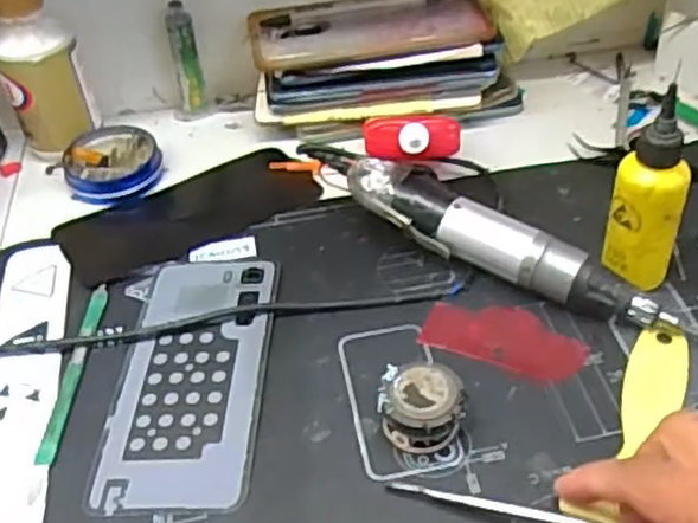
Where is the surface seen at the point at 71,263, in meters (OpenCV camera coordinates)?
(-0.164, 0.001, 0.481)

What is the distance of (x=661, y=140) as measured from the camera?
37.8 centimetres

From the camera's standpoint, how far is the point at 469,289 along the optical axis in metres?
0.45

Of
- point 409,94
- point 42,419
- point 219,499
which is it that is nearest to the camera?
point 219,499

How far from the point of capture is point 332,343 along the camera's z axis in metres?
0.42

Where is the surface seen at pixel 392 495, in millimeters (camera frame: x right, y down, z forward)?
(20, 105, 357)

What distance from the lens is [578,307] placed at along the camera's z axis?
41.6 centimetres

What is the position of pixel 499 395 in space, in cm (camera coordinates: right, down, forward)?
(7.5, 6.7, 39.4)

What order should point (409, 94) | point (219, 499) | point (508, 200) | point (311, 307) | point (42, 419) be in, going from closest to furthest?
point (219, 499)
point (42, 419)
point (311, 307)
point (508, 200)
point (409, 94)

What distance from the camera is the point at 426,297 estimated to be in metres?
0.44

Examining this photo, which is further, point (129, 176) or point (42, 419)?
point (129, 176)

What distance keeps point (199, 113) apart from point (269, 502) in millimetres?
329

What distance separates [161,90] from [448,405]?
35.4 cm

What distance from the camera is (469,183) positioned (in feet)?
1.66

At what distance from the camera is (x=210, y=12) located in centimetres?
57.7

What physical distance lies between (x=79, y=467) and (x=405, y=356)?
0.17 meters

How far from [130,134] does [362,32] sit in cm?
17.7

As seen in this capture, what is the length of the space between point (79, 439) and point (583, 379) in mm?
249

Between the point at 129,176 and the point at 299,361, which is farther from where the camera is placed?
the point at 129,176

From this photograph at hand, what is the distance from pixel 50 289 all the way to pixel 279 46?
0.22 meters

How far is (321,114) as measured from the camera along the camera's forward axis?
0.55 metres

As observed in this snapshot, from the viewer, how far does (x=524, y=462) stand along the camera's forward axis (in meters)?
0.37

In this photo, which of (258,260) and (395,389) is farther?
(258,260)
